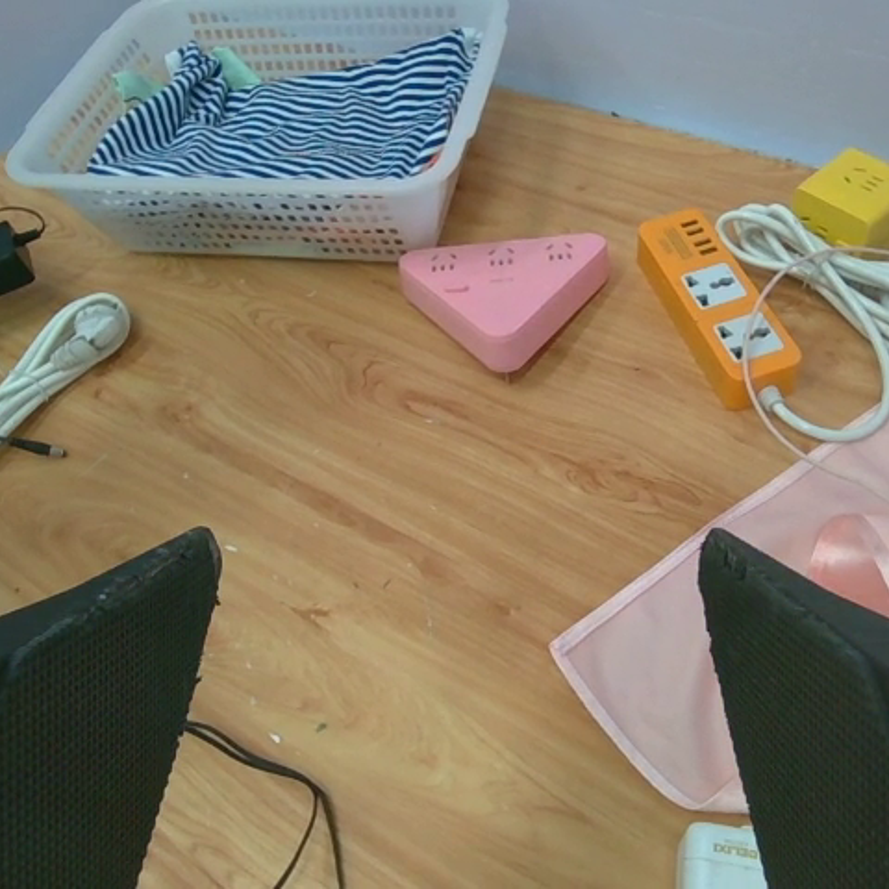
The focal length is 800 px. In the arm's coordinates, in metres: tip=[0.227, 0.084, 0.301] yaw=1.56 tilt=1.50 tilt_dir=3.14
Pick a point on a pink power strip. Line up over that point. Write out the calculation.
Pink power strip: pixel (499, 291)
Spot straight below the gripper: (531, 835)
Gap right in the picture ~ -0.012 m
Gap up in the picture ~ 0.327 m
Picture right, in the arm's axes = (cos(yaw), sin(yaw)) = (cos(1.56), sin(1.56)) = (0.011, 1.000)
Picture up, in the arm's axes = (-sin(yaw), cos(yaw)) = (-1.000, 0.011)
Move = gap right * picture right + gap up * picture up = -0.012 * (0.011, 1.000) + 0.327 * (-1.000, 0.011) = (-0.327, -0.008) m
Target = tip + move = (0.227, 0.084) + (-0.327, -0.008) = (-0.100, 0.076) m
Length of the move = sqrt((-0.327)**2 + (-0.008)**2) = 0.327 m
Lined up before moving (within 0.02 m)? 0.327 >= 0.02, so no
